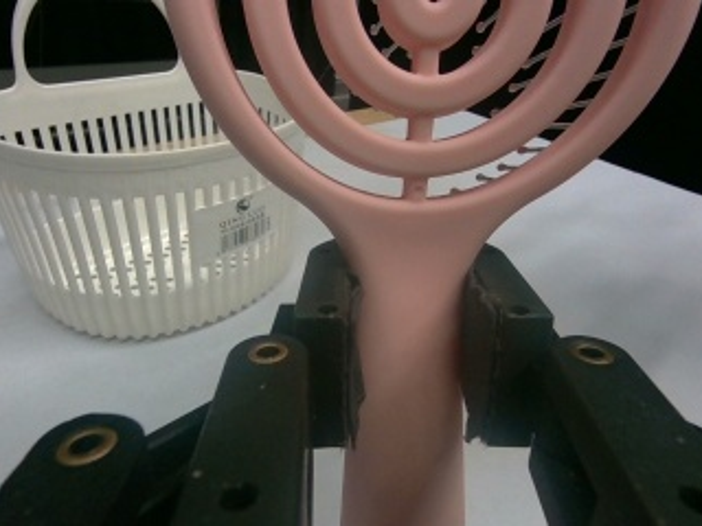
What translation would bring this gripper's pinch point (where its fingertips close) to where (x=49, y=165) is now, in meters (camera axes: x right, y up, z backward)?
(-0.124, 0.044, -0.065)

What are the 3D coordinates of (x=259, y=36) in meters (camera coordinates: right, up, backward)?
(-0.013, 0.032, -0.068)

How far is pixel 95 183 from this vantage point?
18.3 centimetres

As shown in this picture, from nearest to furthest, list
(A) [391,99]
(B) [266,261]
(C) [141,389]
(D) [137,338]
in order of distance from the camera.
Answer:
(A) [391,99]
(C) [141,389]
(D) [137,338]
(B) [266,261]

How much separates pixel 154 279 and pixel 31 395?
0.071m

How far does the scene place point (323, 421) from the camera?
0.080 m

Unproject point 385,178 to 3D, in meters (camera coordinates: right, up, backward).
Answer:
(0.031, 0.077, -0.438)

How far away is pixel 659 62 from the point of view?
72 millimetres

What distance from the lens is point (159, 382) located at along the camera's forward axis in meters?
0.220

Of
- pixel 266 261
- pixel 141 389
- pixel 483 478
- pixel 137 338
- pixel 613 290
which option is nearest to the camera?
pixel 483 478

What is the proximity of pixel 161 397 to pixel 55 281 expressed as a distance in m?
0.073

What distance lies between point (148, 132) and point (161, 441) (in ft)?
0.864

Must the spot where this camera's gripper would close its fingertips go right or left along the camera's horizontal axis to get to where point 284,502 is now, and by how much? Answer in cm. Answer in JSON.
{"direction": "left", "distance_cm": 1.8}

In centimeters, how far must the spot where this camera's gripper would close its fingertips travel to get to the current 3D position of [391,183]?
33.0

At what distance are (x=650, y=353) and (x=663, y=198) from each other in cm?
26.6

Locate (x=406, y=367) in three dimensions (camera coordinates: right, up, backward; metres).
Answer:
(0.011, -0.020, -0.091)

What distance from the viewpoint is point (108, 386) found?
0.215 meters

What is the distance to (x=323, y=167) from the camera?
0.451 m

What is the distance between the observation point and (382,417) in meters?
0.093

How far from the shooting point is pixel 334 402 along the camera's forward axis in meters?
0.079

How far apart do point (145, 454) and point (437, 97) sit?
65 mm

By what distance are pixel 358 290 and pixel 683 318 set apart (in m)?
0.305

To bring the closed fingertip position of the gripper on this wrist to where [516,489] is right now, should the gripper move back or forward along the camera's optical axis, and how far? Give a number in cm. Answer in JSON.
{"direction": "forward", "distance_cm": 7.9}

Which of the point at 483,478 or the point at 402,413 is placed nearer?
the point at 402,413

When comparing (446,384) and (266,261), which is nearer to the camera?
(446,384)

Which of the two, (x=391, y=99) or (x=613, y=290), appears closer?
(x=391, y=99)

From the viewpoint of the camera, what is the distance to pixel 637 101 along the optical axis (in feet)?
0.246
